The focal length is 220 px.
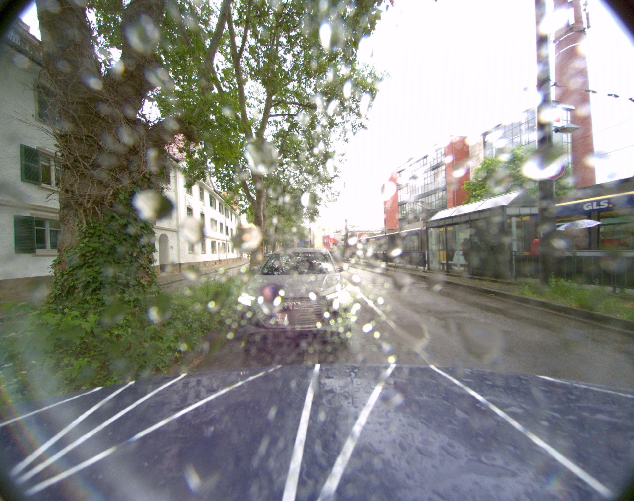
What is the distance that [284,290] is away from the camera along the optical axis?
12.0 feet

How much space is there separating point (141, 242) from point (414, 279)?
11421mm

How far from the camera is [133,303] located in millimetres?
3160

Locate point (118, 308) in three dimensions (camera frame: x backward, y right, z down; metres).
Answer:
(-2.99, -2.69, 0.74)

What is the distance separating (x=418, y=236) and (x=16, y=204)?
69.8 feet

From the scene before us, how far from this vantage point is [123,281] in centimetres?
307

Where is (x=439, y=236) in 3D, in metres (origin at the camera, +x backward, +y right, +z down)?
(-11.58, 6.33, -0.84)

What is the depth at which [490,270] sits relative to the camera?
8210 mm

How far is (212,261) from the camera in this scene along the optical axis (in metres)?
28.4

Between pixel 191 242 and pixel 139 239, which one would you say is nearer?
pixel 139 239

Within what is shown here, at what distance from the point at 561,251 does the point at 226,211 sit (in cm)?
3776

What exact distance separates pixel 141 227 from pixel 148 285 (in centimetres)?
92

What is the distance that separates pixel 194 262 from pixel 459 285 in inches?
899

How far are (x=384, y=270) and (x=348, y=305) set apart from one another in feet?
42.9

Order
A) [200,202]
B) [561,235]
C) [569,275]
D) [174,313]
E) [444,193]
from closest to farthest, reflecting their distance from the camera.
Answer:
1. [174,313]
2. [569,275]
3. [561,235]
4. [200,202]
5. [444,193]

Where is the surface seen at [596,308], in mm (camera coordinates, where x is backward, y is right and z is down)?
(-4525, 5655, 1121)

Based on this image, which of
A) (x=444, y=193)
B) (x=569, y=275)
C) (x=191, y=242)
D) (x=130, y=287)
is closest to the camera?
(x=130, y=287)

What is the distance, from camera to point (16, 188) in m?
8.92

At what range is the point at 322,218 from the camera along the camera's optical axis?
891 inches

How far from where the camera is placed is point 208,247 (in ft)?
87.7

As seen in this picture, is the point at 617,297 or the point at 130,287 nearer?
the point at 130,287

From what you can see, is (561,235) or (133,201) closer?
(133,201)

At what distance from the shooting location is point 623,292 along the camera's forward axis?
5081 millimetres
